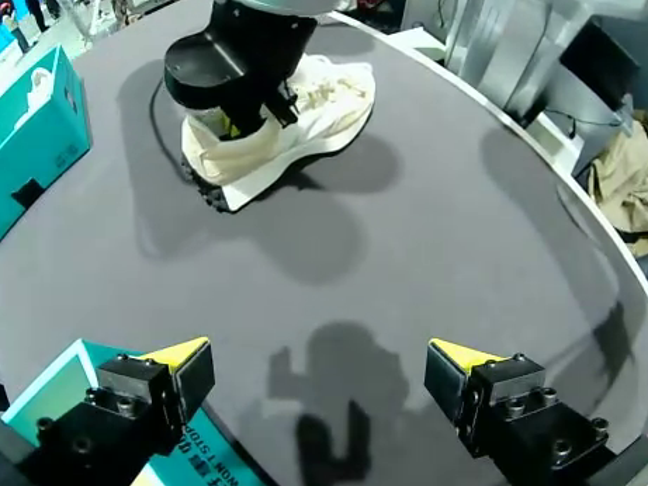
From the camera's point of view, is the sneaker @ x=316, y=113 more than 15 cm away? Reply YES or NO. YES.
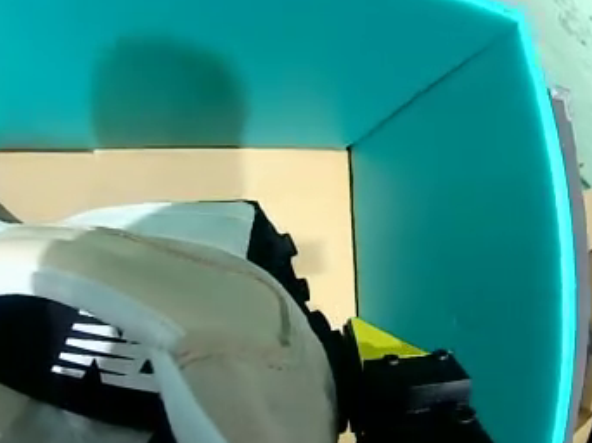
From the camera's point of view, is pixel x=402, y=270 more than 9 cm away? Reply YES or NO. YES.
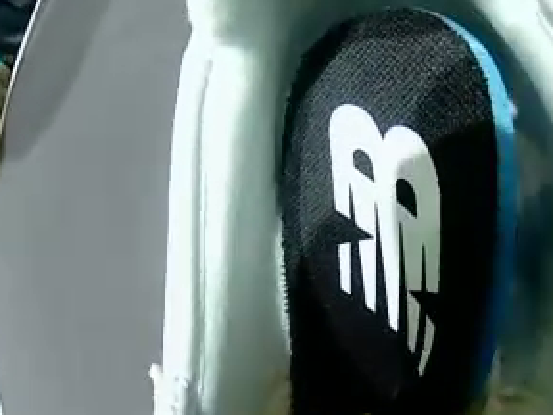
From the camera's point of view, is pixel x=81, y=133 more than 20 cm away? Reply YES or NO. YES.
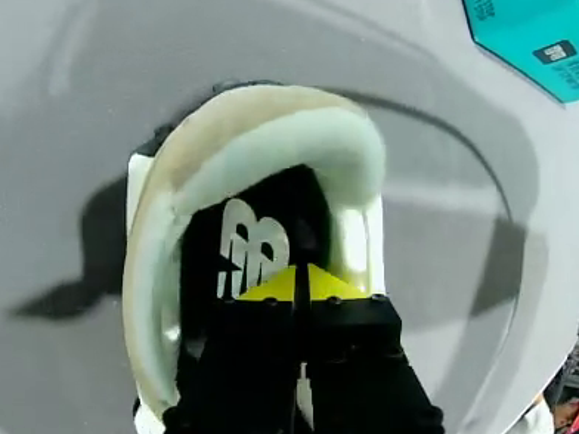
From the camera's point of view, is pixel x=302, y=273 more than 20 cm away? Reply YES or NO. NO.
